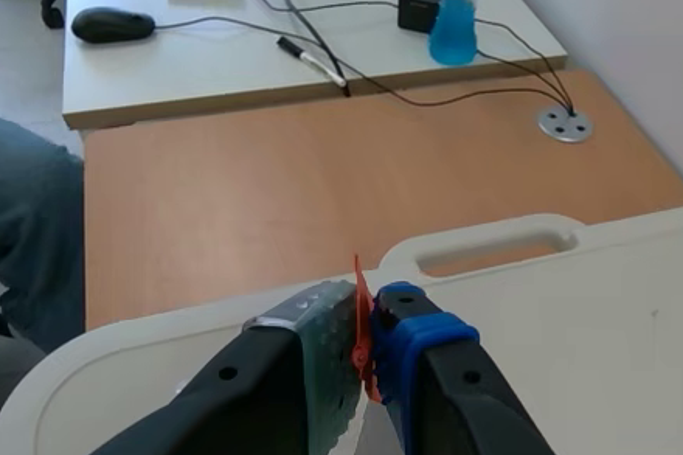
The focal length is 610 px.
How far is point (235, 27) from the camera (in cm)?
86.9
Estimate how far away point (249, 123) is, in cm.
75.2
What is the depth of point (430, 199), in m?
0.69
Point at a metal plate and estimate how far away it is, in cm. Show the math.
Pixel: (570, 128)
Endpoints: (542, 112), (589, 135)
Size in the image = √((589 − 542)² + (135 − 112)²) = 52 px
Actual size ≈ 7.1 cm
Distance from the camera = focal length × actual size ÷ size in the image = 610 × 7.1 ÷ 52 = 83.3 cm
